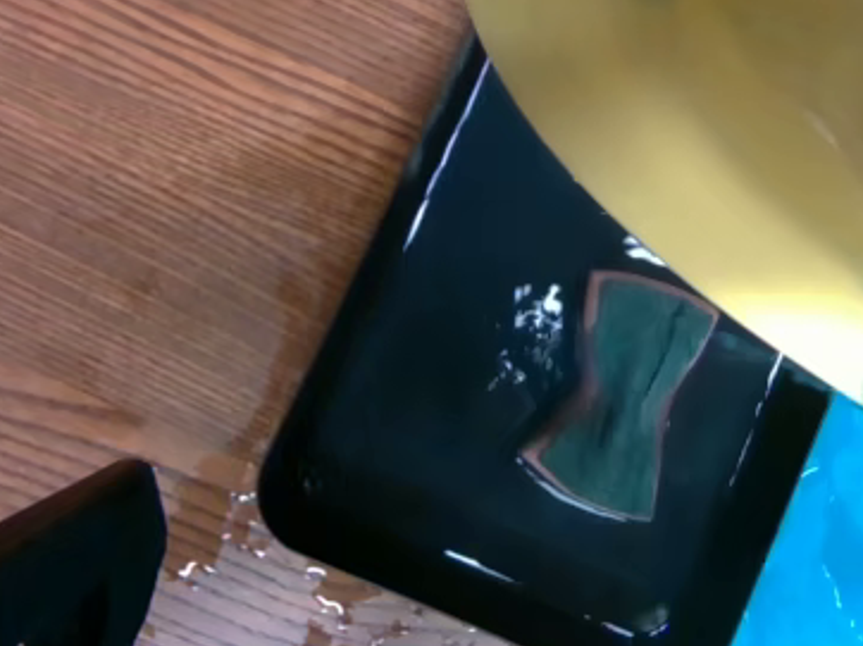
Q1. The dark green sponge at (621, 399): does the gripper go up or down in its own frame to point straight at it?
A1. To aim directly at the dark green sponge at (621, 399), the end effector must shift, in its own frame, down.

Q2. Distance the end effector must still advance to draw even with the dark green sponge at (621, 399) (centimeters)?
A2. The approach depth from the fingertips to the dark green sponge at (621, 399) is about 17.5 cm.

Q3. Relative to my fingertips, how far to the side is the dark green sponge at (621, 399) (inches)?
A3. In the left-right direction, the dark green sponge at (621, 399) is displaced from the claw by 1.3 in right.

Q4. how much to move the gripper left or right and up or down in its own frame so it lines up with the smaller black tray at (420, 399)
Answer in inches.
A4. The in-plane displacement from the gripper axis to the smaller black tray at (420, 399) amounts to 1.9 in left and 5.1 in down.

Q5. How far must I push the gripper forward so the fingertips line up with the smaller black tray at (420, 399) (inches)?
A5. Moving straight along its axis, the tool tip reaches the level of the smaller black tray at (420, 399) after 7.3 in.

